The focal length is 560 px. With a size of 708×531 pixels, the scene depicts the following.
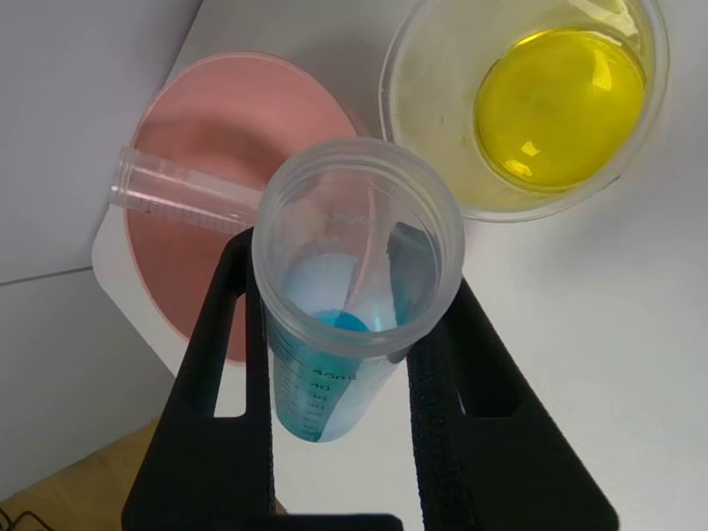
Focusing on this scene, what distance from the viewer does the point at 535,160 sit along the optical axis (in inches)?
10.64

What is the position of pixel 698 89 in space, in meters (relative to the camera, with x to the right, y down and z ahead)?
(0.140, -0.072, 0.245)

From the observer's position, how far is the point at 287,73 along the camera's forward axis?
0.24 meters

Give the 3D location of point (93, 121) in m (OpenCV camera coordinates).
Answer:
(-0.168, -0.093, 0.341)

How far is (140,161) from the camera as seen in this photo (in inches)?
10.59

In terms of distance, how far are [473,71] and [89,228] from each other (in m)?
0.30

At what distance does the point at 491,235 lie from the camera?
292 millimetres

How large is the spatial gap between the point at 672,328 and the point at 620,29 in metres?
0.13

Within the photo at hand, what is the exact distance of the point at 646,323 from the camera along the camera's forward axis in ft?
0.88

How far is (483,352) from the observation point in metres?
0.09

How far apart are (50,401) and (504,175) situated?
0.52 m

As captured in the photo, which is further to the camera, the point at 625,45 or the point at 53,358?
the point at 53,358

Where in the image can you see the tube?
[310,390]

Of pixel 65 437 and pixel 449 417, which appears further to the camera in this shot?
pixel 65 437

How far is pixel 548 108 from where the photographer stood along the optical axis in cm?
26.4

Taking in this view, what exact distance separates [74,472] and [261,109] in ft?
6.43

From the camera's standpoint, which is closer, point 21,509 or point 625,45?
point 625,45

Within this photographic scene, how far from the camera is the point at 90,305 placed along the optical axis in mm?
488
